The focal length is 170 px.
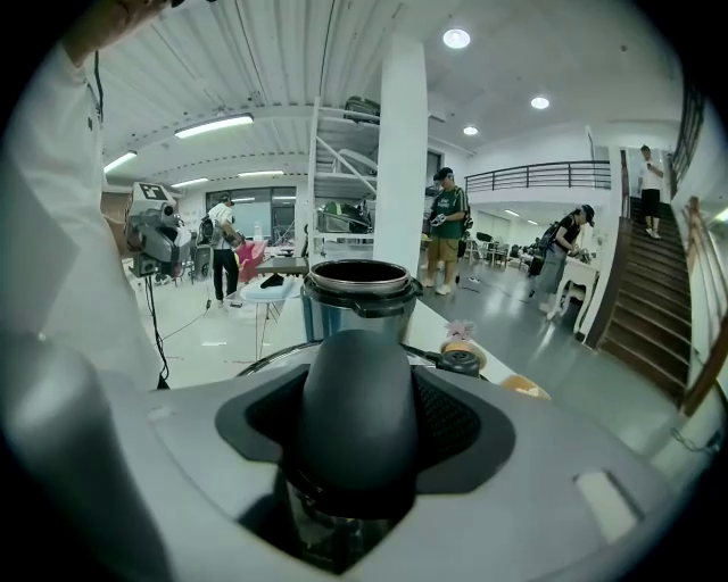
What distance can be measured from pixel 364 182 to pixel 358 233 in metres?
0.369

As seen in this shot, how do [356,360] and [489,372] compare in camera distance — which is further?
[489,372]

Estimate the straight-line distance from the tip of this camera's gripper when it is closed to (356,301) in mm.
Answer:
168

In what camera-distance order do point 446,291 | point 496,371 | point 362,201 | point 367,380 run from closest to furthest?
point 367,380 → point 496,371 → point 362,201 → point 446,291

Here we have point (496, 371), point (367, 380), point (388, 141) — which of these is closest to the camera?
point (367, 380)

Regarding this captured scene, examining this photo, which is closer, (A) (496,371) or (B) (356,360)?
(B) (356,360)

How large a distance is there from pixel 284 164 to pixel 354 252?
14.060 feet

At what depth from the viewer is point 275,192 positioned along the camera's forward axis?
16.084ft

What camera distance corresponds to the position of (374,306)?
26.3 cm

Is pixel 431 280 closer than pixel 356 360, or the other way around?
pixel 356 360

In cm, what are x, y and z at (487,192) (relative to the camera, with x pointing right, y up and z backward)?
(490.9, 371.1, -550.9)

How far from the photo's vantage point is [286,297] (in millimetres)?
1008

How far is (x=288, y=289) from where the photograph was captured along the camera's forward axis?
109.1cm

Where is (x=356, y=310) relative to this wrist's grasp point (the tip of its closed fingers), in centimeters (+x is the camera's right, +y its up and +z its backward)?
(-0.5, 1.4, -15.7)

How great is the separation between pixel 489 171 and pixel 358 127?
286.79 inches

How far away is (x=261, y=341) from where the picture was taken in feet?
5.078

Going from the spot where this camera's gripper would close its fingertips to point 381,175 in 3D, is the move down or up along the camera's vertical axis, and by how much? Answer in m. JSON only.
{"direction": "up", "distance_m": 0.764}

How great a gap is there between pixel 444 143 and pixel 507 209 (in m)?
3.672

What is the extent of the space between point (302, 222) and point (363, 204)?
12.769 feet

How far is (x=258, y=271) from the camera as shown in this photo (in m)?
1.764

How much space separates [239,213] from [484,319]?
7.088 m

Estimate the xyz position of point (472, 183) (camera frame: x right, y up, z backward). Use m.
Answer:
(4.670, 4.404, -6.062)

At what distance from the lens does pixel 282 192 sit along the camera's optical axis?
4.925 m

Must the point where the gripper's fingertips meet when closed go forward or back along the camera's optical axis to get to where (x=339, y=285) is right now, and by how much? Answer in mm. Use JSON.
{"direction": "forward", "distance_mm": 181}

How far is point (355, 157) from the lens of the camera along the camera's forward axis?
3.680ft

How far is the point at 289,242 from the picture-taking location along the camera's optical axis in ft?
18.534

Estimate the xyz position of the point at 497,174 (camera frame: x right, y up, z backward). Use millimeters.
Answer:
(5032, 4200, -4846)
